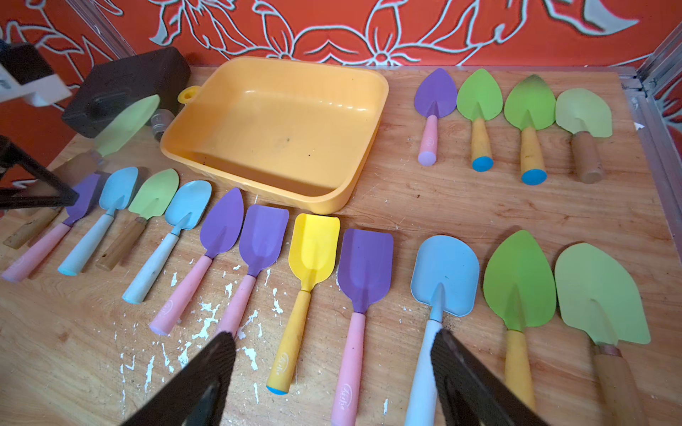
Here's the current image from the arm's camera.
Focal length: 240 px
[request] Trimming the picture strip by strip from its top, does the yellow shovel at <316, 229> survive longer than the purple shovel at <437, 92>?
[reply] yes
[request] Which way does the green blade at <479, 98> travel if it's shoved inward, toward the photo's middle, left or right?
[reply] left
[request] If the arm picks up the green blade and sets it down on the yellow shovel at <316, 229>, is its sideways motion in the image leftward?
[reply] yes
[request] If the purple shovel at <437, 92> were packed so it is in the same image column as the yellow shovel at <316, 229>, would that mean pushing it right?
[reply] no
